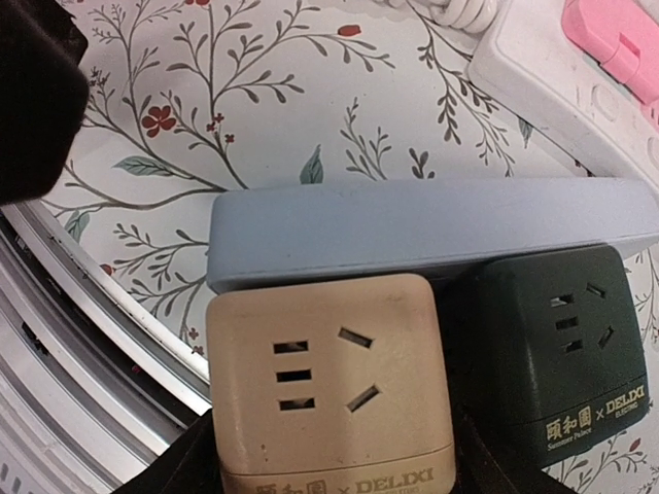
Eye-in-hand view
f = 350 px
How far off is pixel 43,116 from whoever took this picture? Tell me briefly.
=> Looks like 27 mm.
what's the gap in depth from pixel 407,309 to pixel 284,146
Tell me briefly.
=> 59 mm.
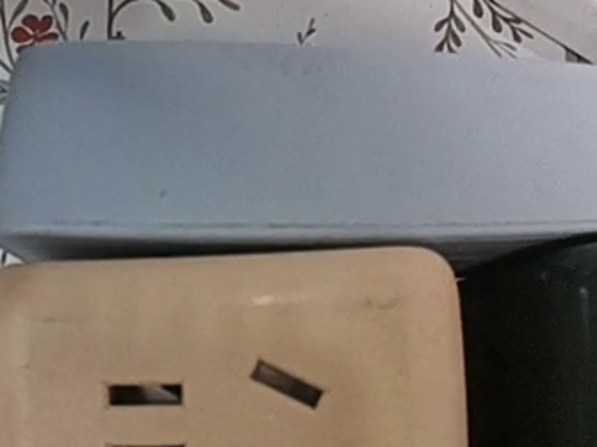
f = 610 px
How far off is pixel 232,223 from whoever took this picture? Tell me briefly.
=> Looks like 67 mm.
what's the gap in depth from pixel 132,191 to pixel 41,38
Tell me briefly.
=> 104 mm.
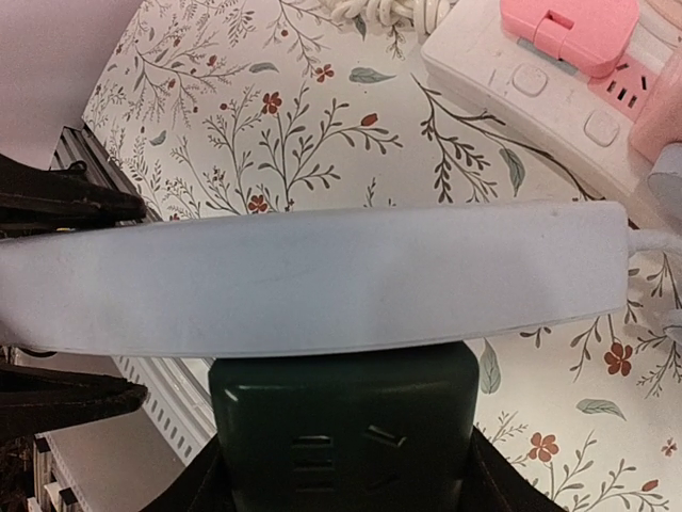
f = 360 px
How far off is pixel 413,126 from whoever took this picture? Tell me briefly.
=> Looks like 203 mm.
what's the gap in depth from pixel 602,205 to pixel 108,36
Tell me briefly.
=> 337 mm.
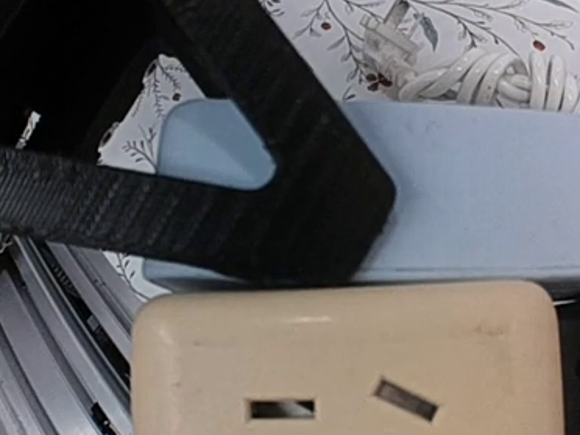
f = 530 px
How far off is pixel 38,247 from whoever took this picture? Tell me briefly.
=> Looks like 309 mm.
